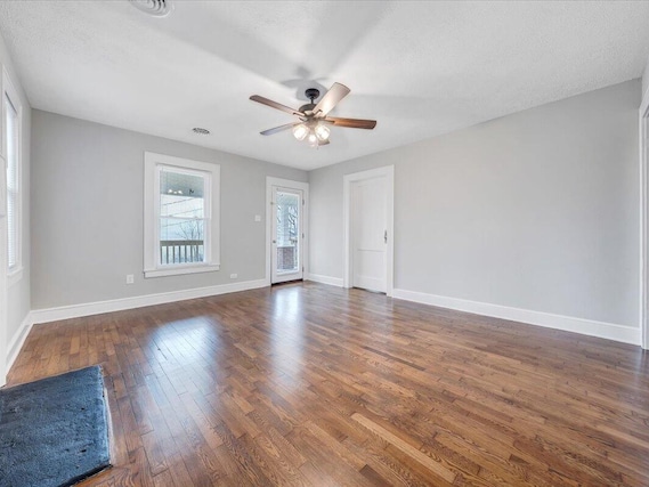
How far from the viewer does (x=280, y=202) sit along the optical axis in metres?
6.01

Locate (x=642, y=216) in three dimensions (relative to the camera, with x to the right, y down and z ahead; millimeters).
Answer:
(2929, -251, 2609)

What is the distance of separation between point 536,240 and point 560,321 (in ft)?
3.03

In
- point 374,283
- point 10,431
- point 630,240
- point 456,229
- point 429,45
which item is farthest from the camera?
point 374,283

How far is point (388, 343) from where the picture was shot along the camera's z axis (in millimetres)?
2749

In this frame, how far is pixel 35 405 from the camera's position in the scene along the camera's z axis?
1.72m

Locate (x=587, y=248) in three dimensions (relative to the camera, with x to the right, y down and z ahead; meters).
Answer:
(2.75, 0.05, 2.95)

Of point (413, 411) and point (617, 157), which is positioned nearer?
point (413, 411)

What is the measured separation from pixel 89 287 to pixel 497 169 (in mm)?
5482

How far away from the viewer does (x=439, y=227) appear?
13.6 ft

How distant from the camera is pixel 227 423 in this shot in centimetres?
158

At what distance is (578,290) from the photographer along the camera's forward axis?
302 centimetres

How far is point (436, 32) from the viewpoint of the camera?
6.63ft

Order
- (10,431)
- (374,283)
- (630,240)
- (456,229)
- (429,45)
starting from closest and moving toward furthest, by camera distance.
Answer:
(10,431) → (429,45) → (630,240) → (456,229) → (374,283)

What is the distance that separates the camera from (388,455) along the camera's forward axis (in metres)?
1.36

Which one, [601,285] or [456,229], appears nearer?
[601,285]

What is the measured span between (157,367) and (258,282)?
10.6 feet

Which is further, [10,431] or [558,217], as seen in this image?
[558,217]

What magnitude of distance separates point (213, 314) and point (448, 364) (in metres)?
2.84

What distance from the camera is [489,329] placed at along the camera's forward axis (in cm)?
317

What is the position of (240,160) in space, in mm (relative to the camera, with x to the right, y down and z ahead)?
(-1552, -1524, 5109)

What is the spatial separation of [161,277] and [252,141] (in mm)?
2519

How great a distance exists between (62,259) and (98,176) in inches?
45.0
